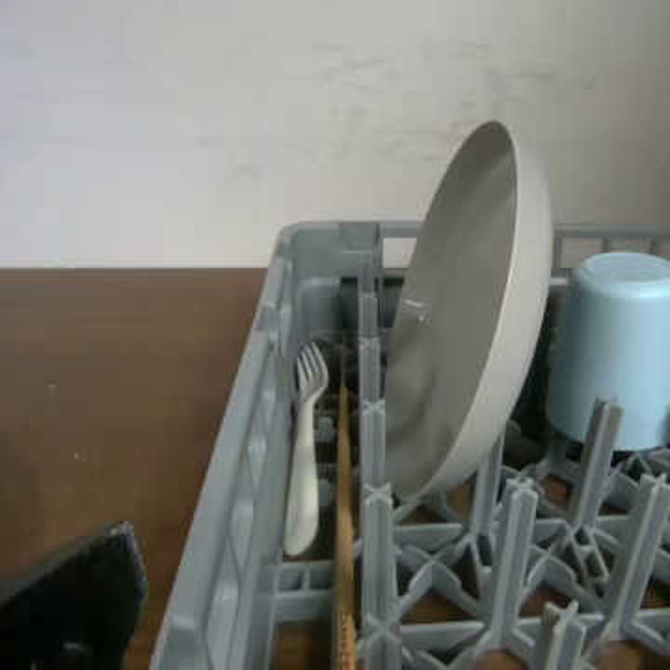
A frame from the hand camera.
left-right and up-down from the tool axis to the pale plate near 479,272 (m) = right: 0.026, then down: 0.030
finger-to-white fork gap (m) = 0.208
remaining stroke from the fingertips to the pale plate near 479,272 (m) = 0.226
